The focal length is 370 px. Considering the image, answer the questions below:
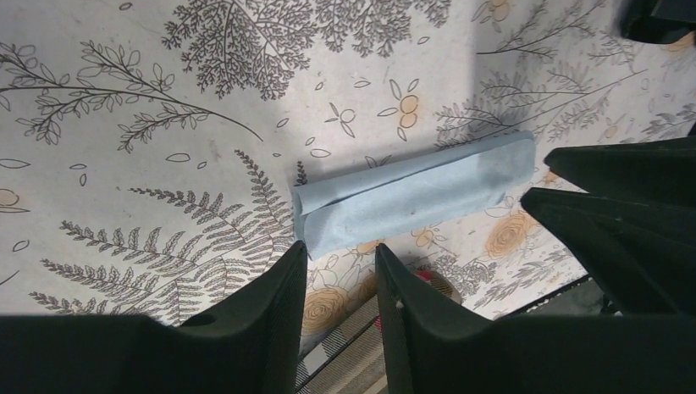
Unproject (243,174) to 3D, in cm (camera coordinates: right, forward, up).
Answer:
(-4.6, 15.9, 1.0)

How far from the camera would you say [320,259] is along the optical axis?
20.4 cm

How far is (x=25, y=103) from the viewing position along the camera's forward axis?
0.12 m

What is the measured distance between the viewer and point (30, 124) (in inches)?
4.68

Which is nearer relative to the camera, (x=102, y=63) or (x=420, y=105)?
(x=102, y=63)

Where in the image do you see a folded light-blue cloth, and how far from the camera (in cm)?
(411, 198), 19.2 cm

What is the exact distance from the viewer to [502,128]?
206 millimetres

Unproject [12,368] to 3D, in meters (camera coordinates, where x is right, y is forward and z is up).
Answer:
(-0.029, 0.031, -0.015)

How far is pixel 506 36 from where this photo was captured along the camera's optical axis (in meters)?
0.17

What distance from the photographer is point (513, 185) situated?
222mm

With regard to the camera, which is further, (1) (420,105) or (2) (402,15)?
(1) (420,105)

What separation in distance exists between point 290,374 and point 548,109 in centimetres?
20.2

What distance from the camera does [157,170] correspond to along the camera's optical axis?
0.14m

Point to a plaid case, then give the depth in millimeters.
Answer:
(359, 351), 212 millimeters

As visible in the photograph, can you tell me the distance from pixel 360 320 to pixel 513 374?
194 mm

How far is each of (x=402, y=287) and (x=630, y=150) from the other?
0.445 ft

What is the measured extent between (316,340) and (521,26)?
216 mm

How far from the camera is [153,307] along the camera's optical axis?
17.6 cm

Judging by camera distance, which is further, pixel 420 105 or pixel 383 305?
pixel 420 105
